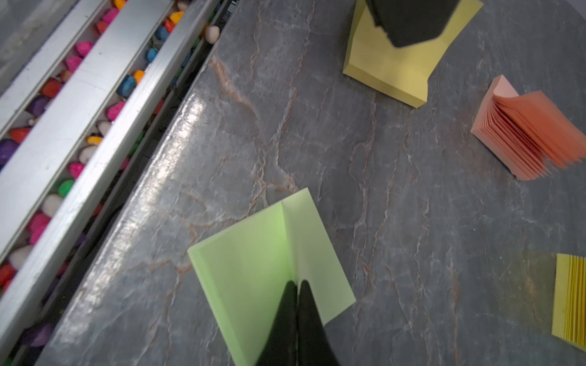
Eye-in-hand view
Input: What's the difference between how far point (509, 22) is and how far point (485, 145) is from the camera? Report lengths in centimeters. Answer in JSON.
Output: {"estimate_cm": 4.5}
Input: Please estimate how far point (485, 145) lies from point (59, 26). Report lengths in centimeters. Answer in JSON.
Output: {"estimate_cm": 34.7}
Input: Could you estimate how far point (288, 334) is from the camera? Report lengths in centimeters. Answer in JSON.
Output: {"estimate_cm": 6.5}
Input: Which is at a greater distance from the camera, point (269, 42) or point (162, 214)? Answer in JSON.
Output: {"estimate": "point (269, 42)"}
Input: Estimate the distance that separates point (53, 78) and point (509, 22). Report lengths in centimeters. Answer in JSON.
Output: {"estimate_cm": 44.7}
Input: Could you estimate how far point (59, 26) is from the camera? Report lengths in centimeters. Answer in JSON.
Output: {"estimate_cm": 11.9}
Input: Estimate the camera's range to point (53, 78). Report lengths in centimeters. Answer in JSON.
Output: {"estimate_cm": 11.8}
